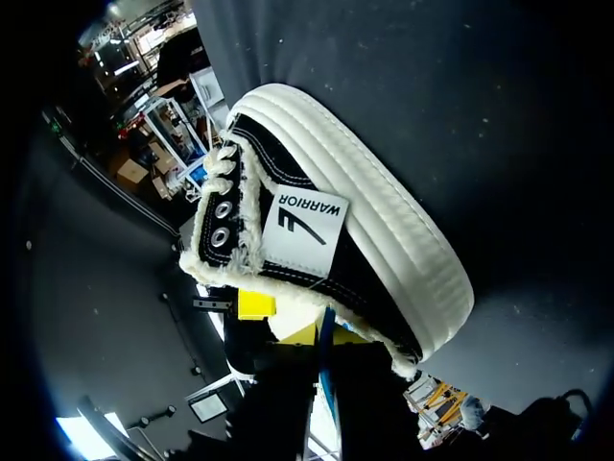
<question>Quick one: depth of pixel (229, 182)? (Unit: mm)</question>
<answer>107 millimetres</answer>
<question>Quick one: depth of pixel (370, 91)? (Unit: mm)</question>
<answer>63 millimetres</answer>
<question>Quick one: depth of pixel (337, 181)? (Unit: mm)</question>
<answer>82 millimetres</answer>
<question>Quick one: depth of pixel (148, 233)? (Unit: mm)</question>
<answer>2554 millimetres</answer>
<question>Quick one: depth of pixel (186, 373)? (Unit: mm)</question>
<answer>2170 millimetres</answer>
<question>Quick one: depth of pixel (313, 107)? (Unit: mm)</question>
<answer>94 millimetres</answer>
